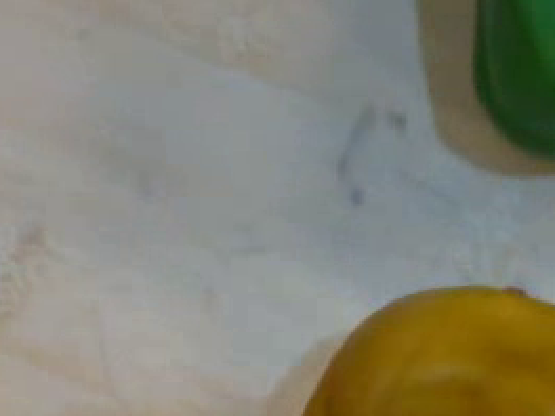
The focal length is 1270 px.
Input: Which has the larger distance to the camera, the spot seen at [173, 215] or pixel [387, 354]?
Output: the spot seen at [173, 215]
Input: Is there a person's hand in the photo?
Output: No, no hand is visible.
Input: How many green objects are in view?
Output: There is one green object.
Input: Please tell me the depth of pixel [280, 28] as seen from the camera. No need to be exact.
Output: 28 centimeters
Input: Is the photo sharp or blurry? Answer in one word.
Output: Blurry
Input: Camera distance of pixel [139, 82]? No need to be exact.
Output: 28 centimeters
